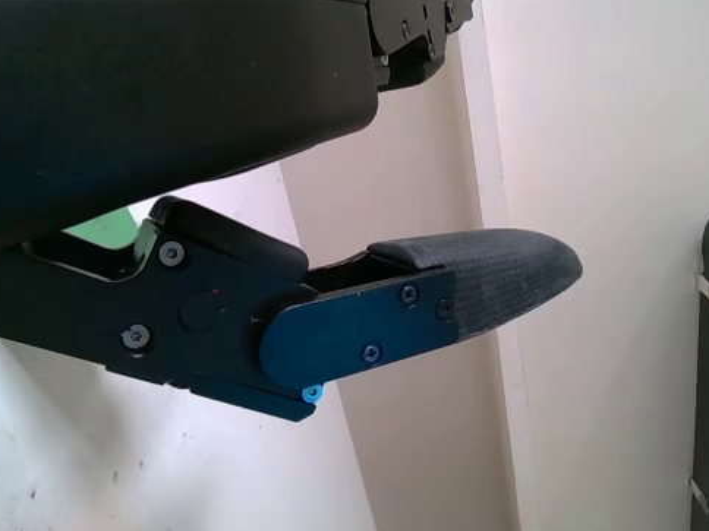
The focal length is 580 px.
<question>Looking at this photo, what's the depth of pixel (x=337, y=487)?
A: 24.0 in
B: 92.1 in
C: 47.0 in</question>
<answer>A</answer>
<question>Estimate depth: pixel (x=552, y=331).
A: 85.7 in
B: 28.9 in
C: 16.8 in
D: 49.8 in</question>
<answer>B</answer>
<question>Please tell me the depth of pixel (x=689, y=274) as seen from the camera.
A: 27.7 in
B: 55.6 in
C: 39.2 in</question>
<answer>A</answer>
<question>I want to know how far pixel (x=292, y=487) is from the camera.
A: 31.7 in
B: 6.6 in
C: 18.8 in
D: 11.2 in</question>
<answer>C</answer>
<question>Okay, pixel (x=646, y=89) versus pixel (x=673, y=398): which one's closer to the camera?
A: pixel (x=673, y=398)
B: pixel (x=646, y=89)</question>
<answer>B</answer>
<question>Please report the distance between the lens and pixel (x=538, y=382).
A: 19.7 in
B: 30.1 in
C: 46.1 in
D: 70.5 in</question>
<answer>B</answer>
